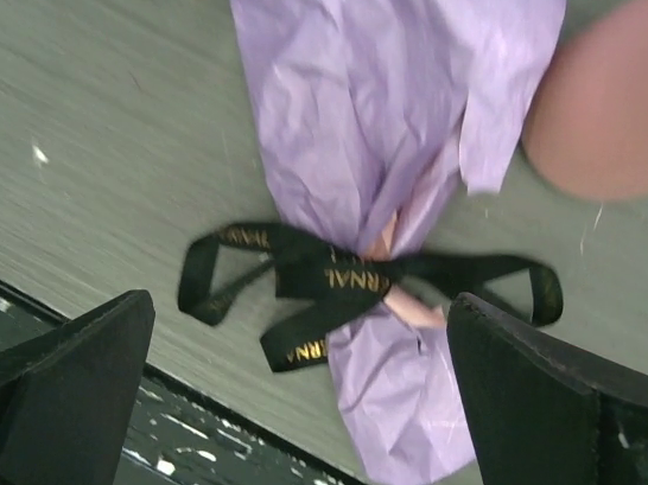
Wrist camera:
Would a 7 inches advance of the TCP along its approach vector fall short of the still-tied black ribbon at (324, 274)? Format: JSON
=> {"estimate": false}
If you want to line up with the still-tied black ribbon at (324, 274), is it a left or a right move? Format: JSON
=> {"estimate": "right"}
